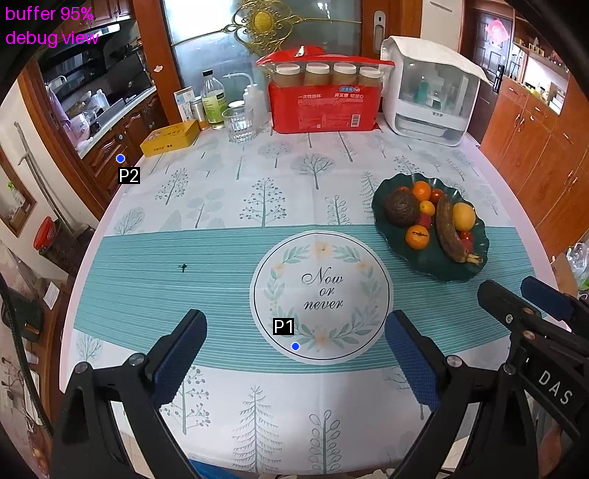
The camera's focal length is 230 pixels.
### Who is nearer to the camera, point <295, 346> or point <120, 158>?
Looks like point <295, 346>.

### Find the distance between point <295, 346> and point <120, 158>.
Looks like 169.8 cm.

